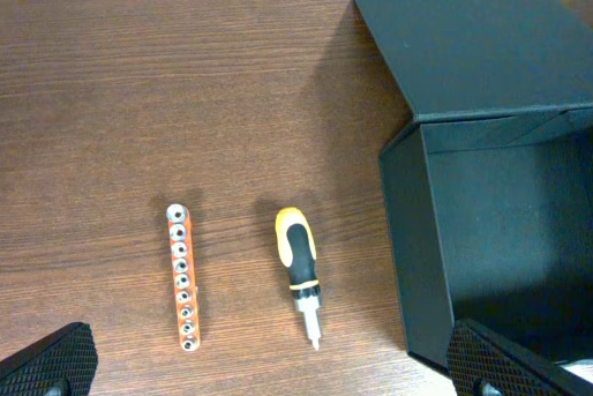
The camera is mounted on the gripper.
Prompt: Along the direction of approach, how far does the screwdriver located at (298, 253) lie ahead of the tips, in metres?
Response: 0.186 metres

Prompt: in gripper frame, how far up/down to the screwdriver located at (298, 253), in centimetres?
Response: 9.3 centimetres down

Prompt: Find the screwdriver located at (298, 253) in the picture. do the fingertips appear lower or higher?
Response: lower

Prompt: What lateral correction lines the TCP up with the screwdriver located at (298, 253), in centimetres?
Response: 2.0 centimetres to the right

